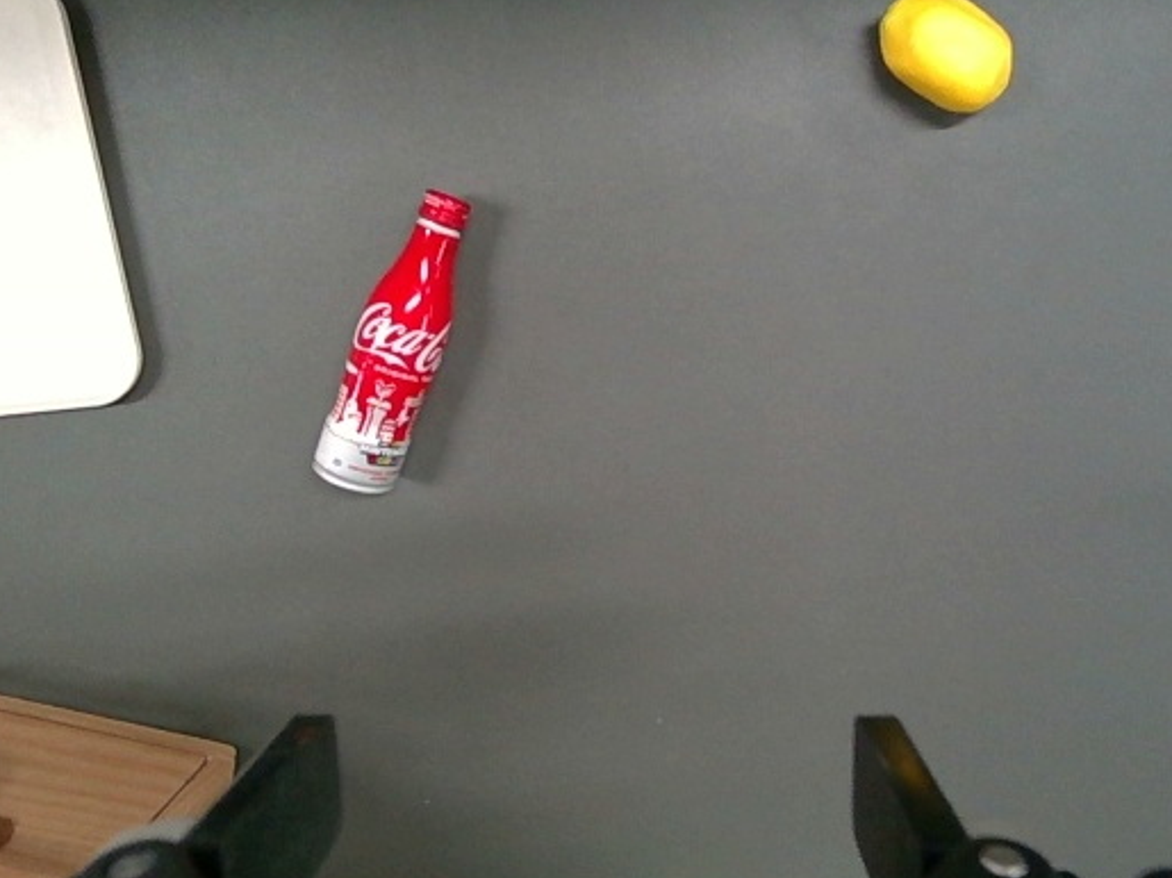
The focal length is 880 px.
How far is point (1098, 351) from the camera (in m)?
0.577
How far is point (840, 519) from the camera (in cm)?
59.9
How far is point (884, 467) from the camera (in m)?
0.592
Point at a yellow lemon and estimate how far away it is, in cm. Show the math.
Pixel: (945, 51)
Endpoints: (890, 8), (1003, 92)
Span in the image = √((1003 - 890)² + (92 - 8)²) = 141 px
Actual span ≈ 8.4 cm
Distance from the camera = focal length × actual span / span in the image = 880 × 8.4 / 141 = 52.4 cm
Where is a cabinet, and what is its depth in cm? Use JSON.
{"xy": [39, 772], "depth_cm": 55.7}
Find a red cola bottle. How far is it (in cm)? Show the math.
Pixel: (388, 349)
Endpoints: (350, 489), (448, 196)
Span in the image = √((448 - 350)² + (489 - 196)²) = 309 px
Actual span ≈ 19.2 cm
Distance from the camera = focal length × actual span / span in the image = 880 × 19.2 / 309 = 54.7 cm
